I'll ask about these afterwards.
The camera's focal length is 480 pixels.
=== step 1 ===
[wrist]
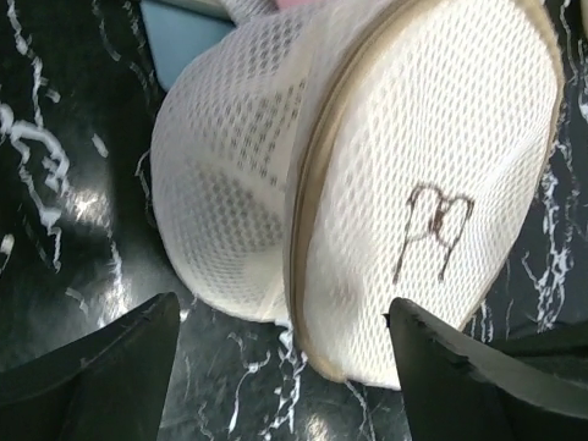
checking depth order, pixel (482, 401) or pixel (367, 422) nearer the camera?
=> Pixel (482, 401).
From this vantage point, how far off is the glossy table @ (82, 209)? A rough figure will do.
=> 22 centimeters.
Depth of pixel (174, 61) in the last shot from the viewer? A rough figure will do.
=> 24 centimeters.
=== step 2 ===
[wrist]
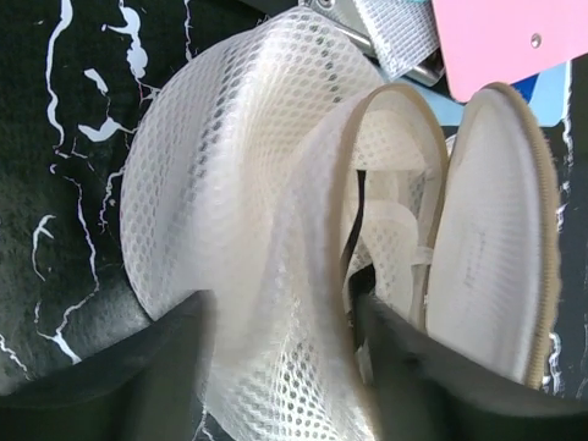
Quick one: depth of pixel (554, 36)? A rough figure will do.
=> 30 centimeters.
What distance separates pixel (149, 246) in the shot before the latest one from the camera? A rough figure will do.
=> 24 centimeters.
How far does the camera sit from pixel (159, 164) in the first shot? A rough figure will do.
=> 21 centimeters.
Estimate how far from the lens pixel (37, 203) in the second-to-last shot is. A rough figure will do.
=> 21 centimeters.
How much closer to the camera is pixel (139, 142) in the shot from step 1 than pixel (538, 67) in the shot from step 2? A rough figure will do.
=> 6 centimeters.
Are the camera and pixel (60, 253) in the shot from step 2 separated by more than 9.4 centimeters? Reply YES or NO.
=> YES.
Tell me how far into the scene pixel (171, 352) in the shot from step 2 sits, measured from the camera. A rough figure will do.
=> 10 centimeters.
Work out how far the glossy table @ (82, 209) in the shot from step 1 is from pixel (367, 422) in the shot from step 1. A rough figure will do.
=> 24 centimeters.
